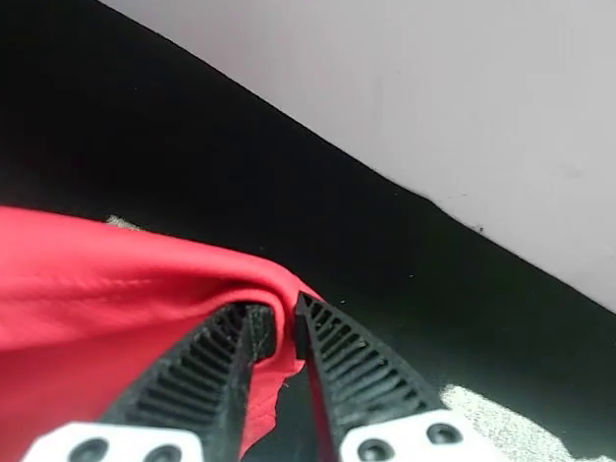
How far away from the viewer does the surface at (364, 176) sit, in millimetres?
310 millimetres

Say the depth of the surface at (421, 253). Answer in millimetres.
304 millimetres

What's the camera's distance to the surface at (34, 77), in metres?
0.24 metres

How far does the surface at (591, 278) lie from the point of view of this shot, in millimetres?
339 millimetres

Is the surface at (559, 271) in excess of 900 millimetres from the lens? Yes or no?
no

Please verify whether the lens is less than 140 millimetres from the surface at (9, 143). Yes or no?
no

